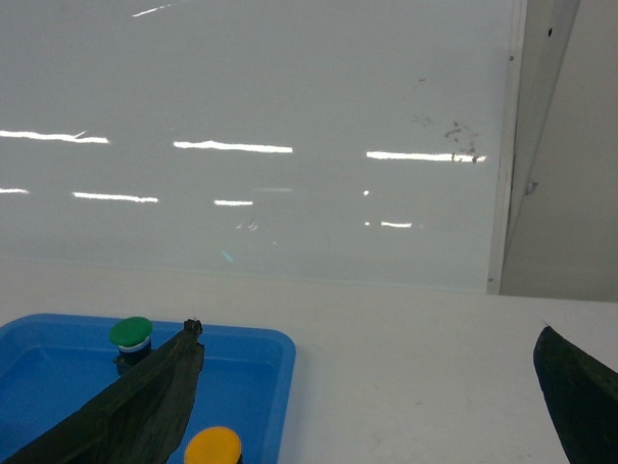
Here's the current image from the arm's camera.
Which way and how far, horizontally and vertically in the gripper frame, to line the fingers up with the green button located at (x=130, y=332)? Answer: In the gripper frame, pointing the fingers straight at the green button located at (x=130, y=332) calls for a shift of 20.0 centimetres to the left and 18.5 centimetres down.
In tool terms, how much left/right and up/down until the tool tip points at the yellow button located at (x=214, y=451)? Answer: Roughly 9.2 centimetres to the left and 19.0 centimetres down.
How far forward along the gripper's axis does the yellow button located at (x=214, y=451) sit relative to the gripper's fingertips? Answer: The yellow button located at (x=214, y=451): 10.0 centimetres.
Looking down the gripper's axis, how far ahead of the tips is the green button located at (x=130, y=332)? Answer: Roughly 21.5 centimetres ahead of the tips.
